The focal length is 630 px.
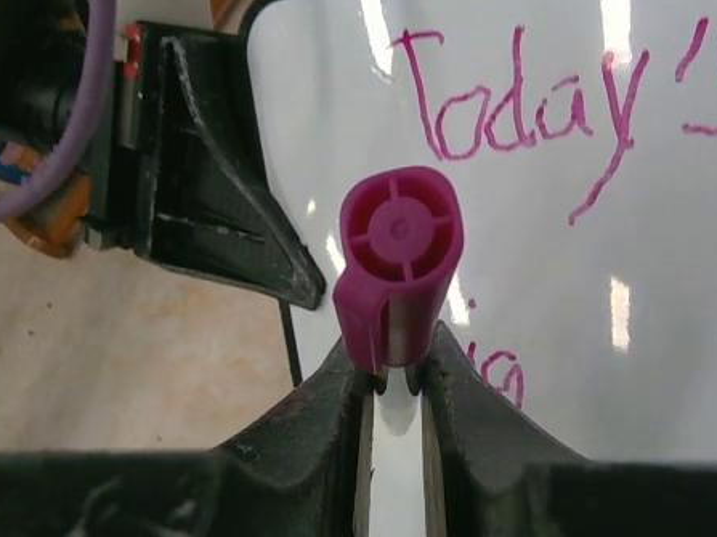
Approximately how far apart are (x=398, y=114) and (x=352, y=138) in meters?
0.025

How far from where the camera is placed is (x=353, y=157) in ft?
0.801

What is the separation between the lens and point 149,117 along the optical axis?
0.823 ft

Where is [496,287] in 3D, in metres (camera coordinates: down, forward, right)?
(0.007, 0.228, 0.051)

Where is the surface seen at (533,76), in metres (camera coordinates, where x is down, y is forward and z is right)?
(-0.060, 0.191, 0.055)

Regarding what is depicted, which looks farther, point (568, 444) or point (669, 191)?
point (568, 444)

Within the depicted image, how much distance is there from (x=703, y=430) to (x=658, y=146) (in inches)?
3.72

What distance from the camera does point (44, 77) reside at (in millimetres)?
285

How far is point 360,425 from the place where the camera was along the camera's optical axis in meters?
0.093

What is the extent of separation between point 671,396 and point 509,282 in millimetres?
66

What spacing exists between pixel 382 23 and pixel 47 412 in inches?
17.78

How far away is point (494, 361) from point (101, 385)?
0.373 m

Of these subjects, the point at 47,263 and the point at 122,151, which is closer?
the point at 122,151

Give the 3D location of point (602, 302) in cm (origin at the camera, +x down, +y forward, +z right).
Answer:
(1.1, 20.6, 8.2)

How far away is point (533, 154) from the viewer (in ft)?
0.650

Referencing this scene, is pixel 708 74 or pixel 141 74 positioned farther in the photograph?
pixel 141 74

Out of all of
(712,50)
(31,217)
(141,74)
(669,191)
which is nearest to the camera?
(712,50)

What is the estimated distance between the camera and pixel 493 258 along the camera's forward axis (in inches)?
8.88

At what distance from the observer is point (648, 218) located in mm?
188

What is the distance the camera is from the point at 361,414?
0.097 m

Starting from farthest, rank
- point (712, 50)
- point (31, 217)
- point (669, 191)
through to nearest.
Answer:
point (31, 217) → point (669, 191) → point (712, 50)

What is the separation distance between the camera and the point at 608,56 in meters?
0.176
